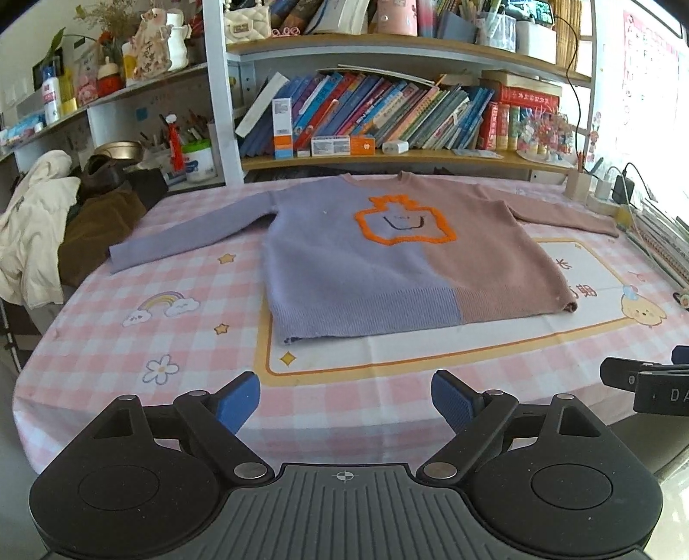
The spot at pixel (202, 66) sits 57.8 centimeters from the camera.
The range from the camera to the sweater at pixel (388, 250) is 40.9 centimeters.
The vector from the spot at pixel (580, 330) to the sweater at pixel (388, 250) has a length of 25.5 centimeters.
